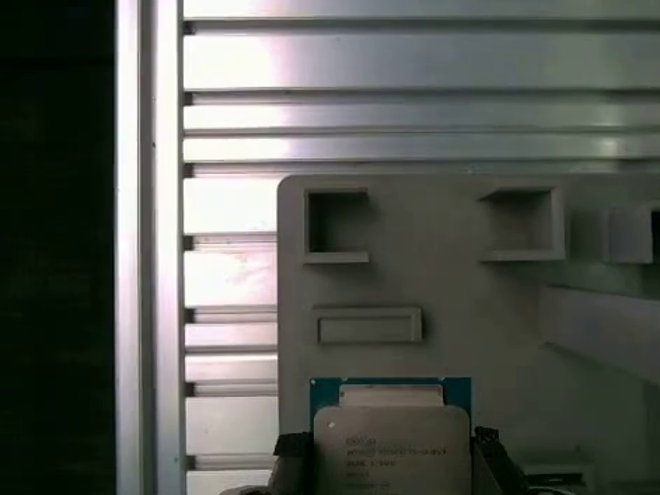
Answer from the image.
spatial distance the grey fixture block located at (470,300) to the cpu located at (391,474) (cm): 16.4
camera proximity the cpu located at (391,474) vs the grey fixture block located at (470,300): cpu
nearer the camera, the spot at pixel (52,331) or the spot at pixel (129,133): spot at pixel (129,133)
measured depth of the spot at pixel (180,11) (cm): 31.1
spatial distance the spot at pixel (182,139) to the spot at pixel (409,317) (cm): 15.7
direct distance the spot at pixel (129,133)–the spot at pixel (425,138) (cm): 16.3
